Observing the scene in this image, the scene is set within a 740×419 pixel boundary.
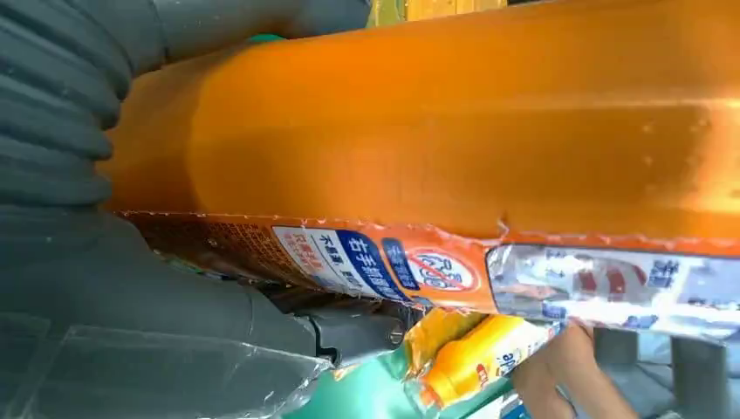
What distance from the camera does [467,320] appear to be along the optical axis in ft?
1.807

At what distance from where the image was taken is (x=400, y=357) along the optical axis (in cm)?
52.1

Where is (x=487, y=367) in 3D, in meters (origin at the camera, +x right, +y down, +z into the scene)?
(0.157, 0.210, 0.505)

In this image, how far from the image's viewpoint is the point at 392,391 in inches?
22.04

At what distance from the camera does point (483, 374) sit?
50.6 cm

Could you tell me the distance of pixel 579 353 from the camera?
22.62 inches

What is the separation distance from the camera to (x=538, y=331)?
0.525 m

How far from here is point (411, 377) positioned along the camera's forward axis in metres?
0.551

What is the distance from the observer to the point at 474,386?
1.659 feet

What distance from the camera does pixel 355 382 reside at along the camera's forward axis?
496 millimetres
